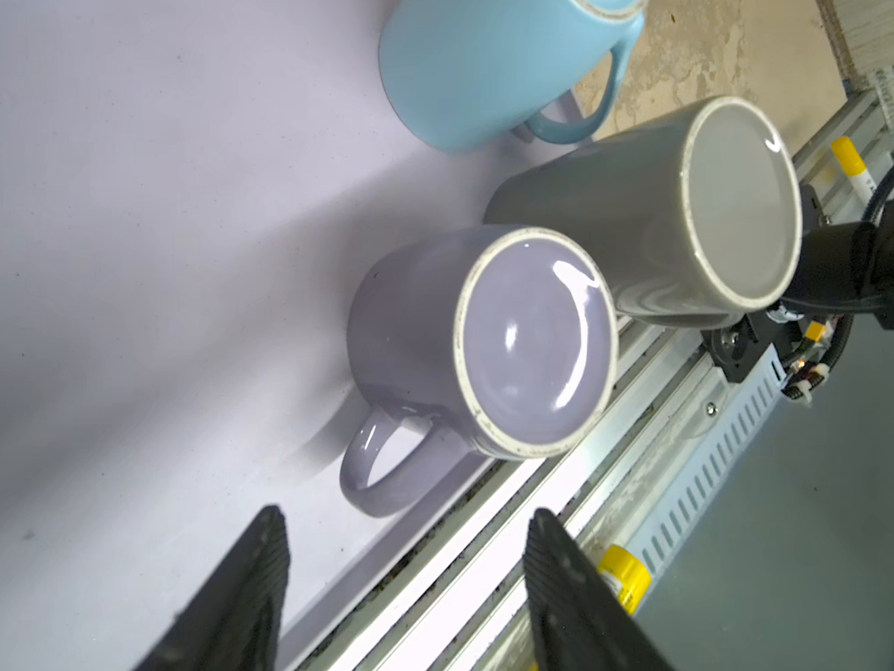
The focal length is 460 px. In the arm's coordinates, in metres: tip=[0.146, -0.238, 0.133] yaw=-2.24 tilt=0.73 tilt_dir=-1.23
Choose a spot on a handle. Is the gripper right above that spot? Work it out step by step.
Handle: pixel (380, 499)
Going straight down, the gripper lands at: (290, 434)
Offset right in the image ≈ 0.022 m
Offset up in the image ≈ -0.015 m
Image right, in the arm's axes = (cos(yaw), sin(yaw)) = (cos(-2.24), sin(-2.24)) = (-0.620, -0.784)
Image up, in the arm's axes = (-sin(yaw), cos(yaw)) = (0.784, -0.620)
Move = offset right × image right + offset up × image up = 0.022 × (-0.620, -0.784) + (-0.015) × (0.784, -0.620) = (-0.025, -0.008) m
New position = tip + move = (0.146, -0.238) + (-0.025, -0.008) = (0.121, -0.246) m
Length of the move = √((-0.025)² + (-0.008)²) = 0.026 m
Lined up (within 0.02 m)? 0.026 ≥ 0.02, so no
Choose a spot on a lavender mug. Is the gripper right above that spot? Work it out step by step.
Lavender mug: pixel (480, 323)
Going straight down, the gripper lands at: (290, 434)
Offset right in the image ≈ 0.044 m
Offset up in the image ≈ 0.043 m
Image right, in the arm's axes = (cos(yaw), sin(yaw)) = (cos(-2.24), sin(-2.24)) = (-0.620, -0.784)
Image up, in the arm's axes = (-sin(yaw), cos(yaw)) = (0.784, -0.620)
Move = offset right × image right + offset up × image up = 0.044 × (-0.620, -0.784) + 0.043 × (0.784, -0.620) = (0.006, -0.061) m
New position = tip + move = (0.146, -0.238) + (0.006, -0.061) = (0.152, -0.299) m
Length of the move = √(0.006² + (-0.061)²) = 0.061 m
Lined up (within 0.02 m)? 0.061 ≥ 0.02, so no
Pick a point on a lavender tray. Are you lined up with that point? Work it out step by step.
Lavender tray: pixel (109, 171)
Going straight down, the gripper lands at: (290, 434)
Offset right in the image ≈ -0.073 m
Offset up in the image ≈ 0.100 m
Image right, in the arm's axes = (cos(yaw), sin(yaw)) = (cos(-2.24), sin(-2.24)) = (-0.620, -0.784)
Image up, in the arm's axes = (-sin(yaw), cos(yaw)) = (0.784, -0.620)
Move = offset right × image right + offset up × image up = -0.073 × (-0.620, -0.784) + 0.100 × (0.784, -0.620) = (0.124, -0.005) m
New position = tip + move = (0.146, -0.238) + (0.124, -0.005) = (0.270, -0.243) m
Length of the move = √(0.124² + (-0.005)²) = 0.124 m
Lined up (within 0.02 m)? 0.124 ≥ 0.02, so no
